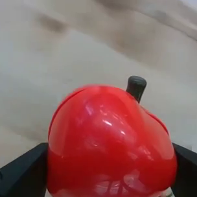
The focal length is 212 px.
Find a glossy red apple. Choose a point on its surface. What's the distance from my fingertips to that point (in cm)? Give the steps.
Where the fingertips would meet: pixel (112, 151), depth ≈ 10.9 cm
Glossy red apple: pixel (109, 150), depth ≈ 7.8 cm
Ahead = object depth - fingertip depth = 7.8 - 10.9 = -3.1 cm
Right of the fingertips ≈ -0.4 cm
Down from the fingertips ≈ -0.5 cm
Total distance = sqrt(ahead^2 + right^2 + down^2) = sqrt((-3.1)^2 + (-0.4)^2 + (-0.5)^2) = 3.2 cm
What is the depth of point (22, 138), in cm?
15.8
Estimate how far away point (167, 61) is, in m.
0.164
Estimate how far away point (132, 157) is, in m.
0.079
